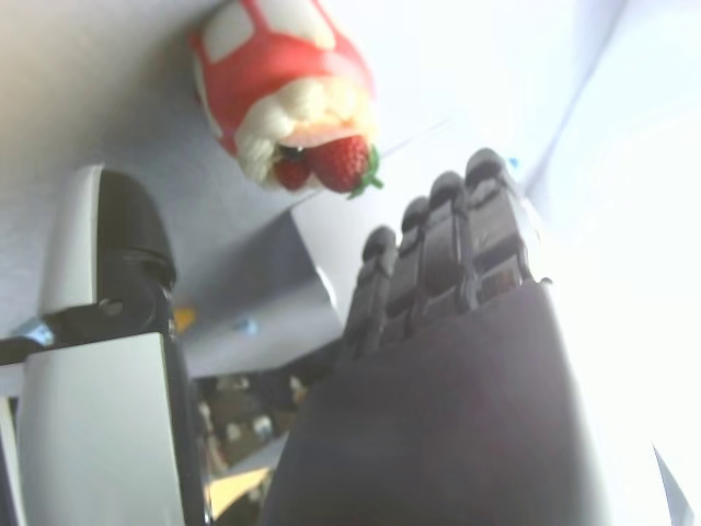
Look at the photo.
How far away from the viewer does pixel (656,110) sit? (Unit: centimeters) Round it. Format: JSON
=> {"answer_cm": 26}
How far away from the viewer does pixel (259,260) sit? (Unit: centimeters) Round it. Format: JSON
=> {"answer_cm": 31}
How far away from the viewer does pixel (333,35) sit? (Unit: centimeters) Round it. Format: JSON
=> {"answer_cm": 12}
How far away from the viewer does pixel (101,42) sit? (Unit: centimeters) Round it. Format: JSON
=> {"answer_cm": 12}
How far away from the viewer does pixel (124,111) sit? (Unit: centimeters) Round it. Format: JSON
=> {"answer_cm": 14}
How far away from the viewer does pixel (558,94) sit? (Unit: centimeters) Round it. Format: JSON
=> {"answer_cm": 29}
